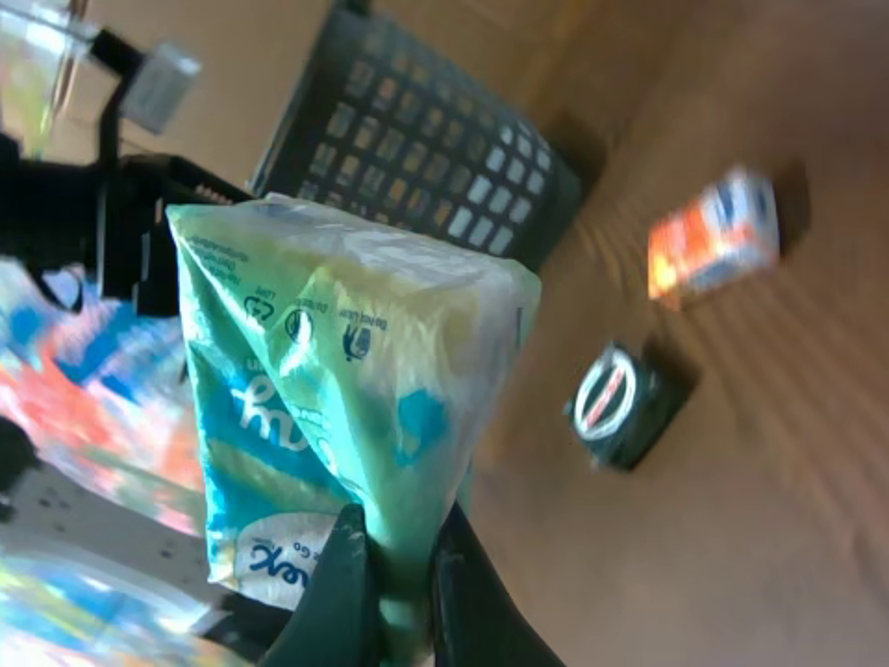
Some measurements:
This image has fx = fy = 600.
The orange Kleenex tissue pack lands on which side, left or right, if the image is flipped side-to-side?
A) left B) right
A
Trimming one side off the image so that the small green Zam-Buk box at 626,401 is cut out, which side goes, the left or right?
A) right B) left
A
